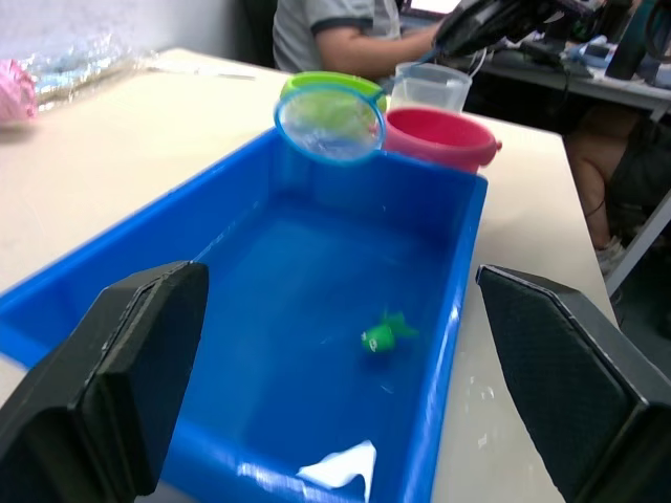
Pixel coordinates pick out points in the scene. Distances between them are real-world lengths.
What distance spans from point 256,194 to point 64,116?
12.89 inches

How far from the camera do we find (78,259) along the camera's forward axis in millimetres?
198

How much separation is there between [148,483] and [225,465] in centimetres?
7.5

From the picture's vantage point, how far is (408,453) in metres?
0.142

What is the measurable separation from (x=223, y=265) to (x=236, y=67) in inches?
22.76

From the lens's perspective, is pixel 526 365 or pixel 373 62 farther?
pixel 373 62

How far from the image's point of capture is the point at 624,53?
37.37 inches

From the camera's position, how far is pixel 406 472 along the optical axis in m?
0.135

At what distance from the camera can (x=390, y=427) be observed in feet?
0.683

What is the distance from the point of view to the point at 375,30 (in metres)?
0.891

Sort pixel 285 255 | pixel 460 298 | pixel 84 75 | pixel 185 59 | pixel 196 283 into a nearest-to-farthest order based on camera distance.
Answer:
pixel 196 283 < pixel 460 298 < pixel 285 255 < pixel 84 75 < pixel 185 59

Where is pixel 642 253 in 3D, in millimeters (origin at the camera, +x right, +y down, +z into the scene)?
(877, 5, 1160)

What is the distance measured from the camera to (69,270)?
194 mm

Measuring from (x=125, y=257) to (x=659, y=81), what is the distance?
1233 mm

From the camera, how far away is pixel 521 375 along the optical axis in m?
0.079

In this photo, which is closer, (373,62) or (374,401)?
(374,401)

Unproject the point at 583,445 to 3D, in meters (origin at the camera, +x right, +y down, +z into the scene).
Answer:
(0.038, 0.030, 0.062)
